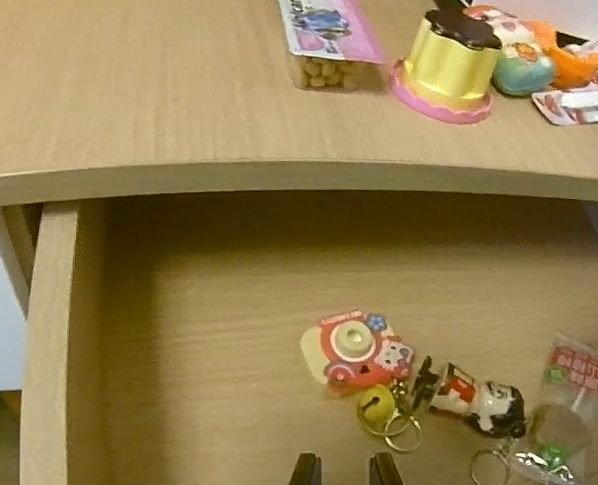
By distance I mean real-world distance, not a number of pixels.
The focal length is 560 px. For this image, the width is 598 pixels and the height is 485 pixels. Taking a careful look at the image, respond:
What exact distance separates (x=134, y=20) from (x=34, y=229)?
134mm

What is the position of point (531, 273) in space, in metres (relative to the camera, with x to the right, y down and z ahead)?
(0.166, 0.019, 0.375)

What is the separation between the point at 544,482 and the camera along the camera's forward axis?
0.267m

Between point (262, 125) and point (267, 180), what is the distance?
0.026 m

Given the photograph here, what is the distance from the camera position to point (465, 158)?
9.74 inches

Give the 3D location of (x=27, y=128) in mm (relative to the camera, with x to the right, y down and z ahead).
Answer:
(-116, -52, 216)

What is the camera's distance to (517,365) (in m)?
0.320

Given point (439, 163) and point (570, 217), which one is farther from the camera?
point (570, 217)

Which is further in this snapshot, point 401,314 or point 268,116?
point 401,314

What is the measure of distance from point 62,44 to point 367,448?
269 millimetres

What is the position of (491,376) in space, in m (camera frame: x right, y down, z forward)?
(0.115, 0.079, 0.312)

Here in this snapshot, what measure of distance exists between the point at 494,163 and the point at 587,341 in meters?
0.175

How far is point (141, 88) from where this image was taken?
9.65 inches

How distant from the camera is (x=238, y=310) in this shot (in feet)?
1.041

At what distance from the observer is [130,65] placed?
25.7 cm

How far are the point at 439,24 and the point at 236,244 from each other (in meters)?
0.180

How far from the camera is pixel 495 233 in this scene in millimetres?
394

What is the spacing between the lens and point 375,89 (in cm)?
27.4

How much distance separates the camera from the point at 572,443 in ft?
0.930

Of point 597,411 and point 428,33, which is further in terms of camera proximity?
point 597,411

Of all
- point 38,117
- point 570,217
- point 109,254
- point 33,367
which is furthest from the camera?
point 570,217

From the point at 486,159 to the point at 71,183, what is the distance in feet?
0.598

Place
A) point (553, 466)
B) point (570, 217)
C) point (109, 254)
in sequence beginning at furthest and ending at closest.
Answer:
point (570, 217)
point (109, 254)
point (553, 466)
